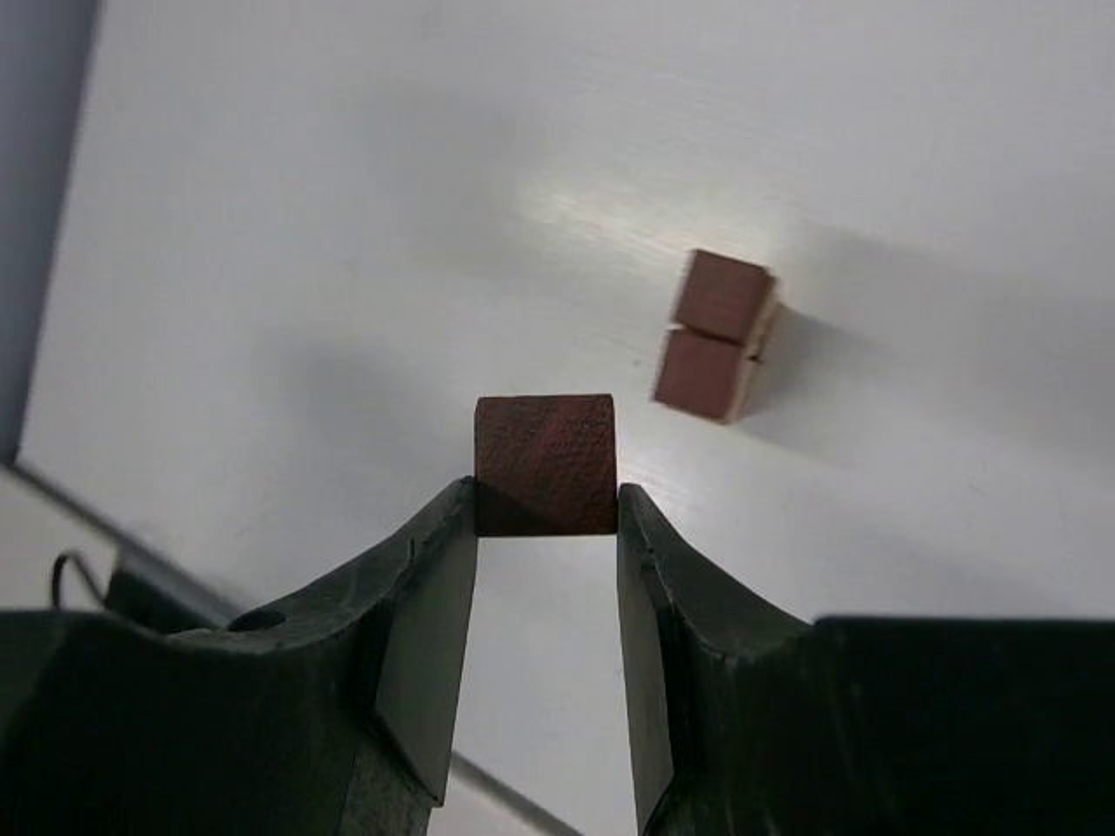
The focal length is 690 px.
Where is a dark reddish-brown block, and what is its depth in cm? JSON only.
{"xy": [544, 448], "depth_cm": 14.9}
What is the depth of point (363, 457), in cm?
45.6
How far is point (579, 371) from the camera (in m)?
0.395
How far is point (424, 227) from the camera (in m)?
0.426
